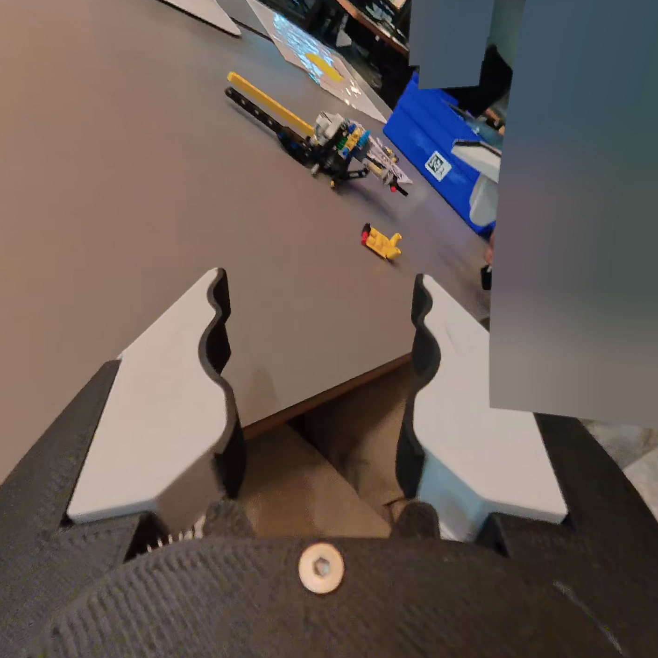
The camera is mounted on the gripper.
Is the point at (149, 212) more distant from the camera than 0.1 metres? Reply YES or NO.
YES

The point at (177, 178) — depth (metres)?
0.260 metres

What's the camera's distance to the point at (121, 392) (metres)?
0.082 metres

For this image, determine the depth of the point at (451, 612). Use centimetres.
4.8 centimetres

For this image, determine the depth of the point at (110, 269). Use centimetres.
18.7 centimetres

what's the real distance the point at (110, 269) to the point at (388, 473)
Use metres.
0.212 metres

